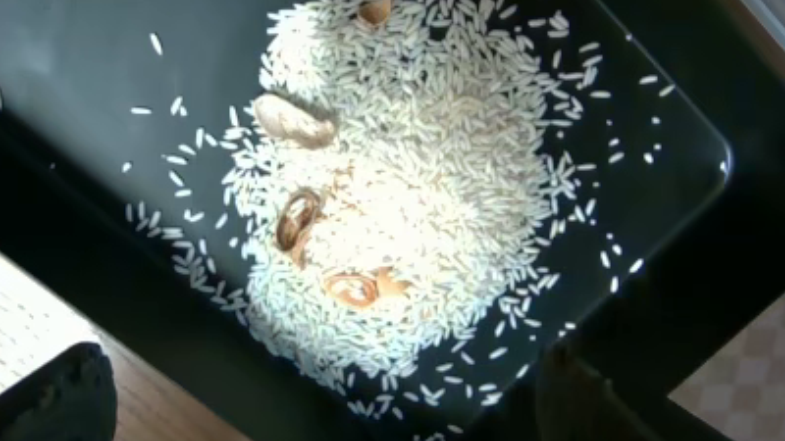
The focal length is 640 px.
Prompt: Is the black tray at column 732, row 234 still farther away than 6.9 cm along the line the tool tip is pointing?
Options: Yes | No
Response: Yes

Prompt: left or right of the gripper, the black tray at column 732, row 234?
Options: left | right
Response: right

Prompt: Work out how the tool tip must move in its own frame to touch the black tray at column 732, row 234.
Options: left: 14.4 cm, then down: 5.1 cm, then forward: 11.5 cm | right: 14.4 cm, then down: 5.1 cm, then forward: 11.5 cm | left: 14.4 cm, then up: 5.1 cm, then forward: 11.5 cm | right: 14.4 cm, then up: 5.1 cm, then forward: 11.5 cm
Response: right: 14.4 cm, then down: 5.1 cm, then forward: 11.5 cm

